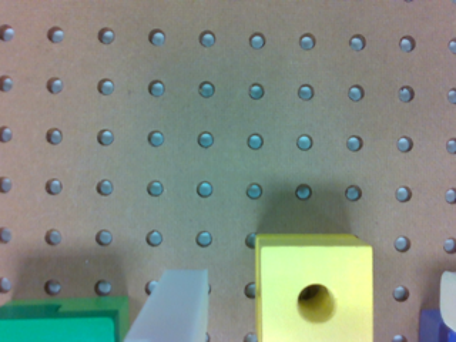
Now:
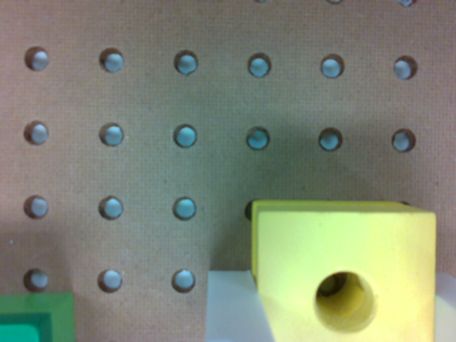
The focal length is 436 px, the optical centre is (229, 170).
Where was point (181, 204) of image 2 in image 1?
[202, 236]
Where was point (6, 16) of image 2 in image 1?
[84, 109]
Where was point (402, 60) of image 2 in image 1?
[353, 137]
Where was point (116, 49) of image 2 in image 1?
[158, 130]
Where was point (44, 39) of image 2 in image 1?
[111, 124]
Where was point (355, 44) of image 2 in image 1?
[320, 128]
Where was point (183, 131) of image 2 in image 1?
[203, 185]
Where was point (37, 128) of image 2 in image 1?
[105, 184]
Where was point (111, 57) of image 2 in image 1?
[155, 135]
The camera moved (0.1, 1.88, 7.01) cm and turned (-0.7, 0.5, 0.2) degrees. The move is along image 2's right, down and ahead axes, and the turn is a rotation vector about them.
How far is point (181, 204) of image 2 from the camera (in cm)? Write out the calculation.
Match in image 1: (202, 236)
Lens distortion: small
With the camera's turn undone = (202, 236) rotated by (0.7, -0.5, -0.2) degrees = (198, 231)
Shift in y = 231 − 204 = 27 px
Pixels from centre = 231 − 170 = 61 px
Depth = (focal length × move down − pixels from centre × move ahead) ÷ shift = (436 × 1.88 − 61 × 7.01) ÷ 27 = (819.68 − 427.61) ÷ 27 = 392.07 ÷ 27 = 14.5 cm
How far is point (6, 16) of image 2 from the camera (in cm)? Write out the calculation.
Match in image 1: (84, 109)
Lens distortion: small
With the camera's turn undone = (84, 109) rotated by (0.7, -0.5, -0.2) degrees = (79, 104)
Shift in y = 104 − 16 = 88 px
Pixels from centre = 104 − 170 = -66 px
Depth = (focal length × move down − pixels from centre × move ahead) ÷ shift = (436 × 1.88 − (-66) × 7.01) ÷ 88 = (819.68 − (-462.66)) ÷ 88 = 1282.34 ÷ 88 = 14.6 cm
